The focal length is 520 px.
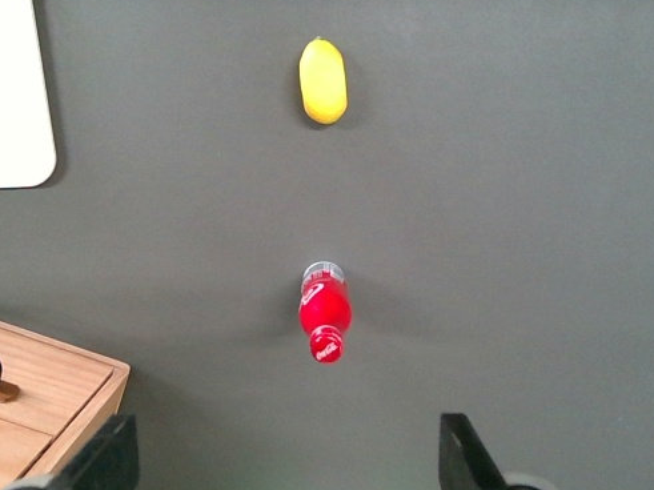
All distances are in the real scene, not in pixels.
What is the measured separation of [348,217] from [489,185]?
0.544 ft

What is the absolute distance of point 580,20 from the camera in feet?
1.834

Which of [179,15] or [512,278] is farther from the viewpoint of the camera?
[512,278]

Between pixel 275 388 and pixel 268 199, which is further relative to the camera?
pixel 275 388

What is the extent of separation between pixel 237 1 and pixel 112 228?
28.6 cm

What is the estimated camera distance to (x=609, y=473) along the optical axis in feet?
2.233

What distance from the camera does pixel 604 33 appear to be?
0.563 metres

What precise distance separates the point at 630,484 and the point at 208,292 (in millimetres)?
610

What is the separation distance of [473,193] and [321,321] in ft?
0.812

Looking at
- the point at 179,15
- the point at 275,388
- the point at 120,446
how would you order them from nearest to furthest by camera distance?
the point at 120,446, the point at 179,15, the point at 275,388

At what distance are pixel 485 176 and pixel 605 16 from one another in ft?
0.691

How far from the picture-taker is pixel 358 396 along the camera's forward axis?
2.102ft

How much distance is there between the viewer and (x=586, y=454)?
67.3cm

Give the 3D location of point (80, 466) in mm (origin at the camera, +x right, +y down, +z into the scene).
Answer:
(-54, 48, 109)

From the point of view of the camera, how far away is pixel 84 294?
597 mm

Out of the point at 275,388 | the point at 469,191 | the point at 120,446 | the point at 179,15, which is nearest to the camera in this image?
the point at 120,446

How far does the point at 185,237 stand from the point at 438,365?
343 mm

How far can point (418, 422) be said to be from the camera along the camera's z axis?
652mm

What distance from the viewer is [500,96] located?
0.572m

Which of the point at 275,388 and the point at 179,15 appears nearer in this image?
the point at 179,15

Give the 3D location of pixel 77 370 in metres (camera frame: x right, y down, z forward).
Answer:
(-0.281, 0.142, 0.569)

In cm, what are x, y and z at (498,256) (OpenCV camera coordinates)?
(20.3, 1.3, 61.1)

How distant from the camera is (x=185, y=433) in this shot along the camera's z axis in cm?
64.1
